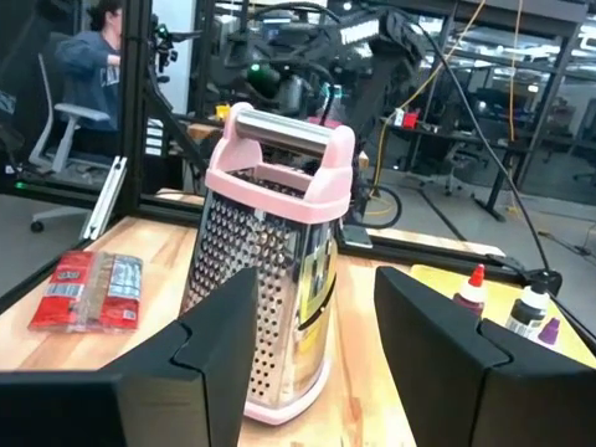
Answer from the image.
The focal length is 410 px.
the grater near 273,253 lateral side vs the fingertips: left
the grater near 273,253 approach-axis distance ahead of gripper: 18.8 cm
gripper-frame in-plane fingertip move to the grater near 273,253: left by 2.1 cm; down by 7.8 cm
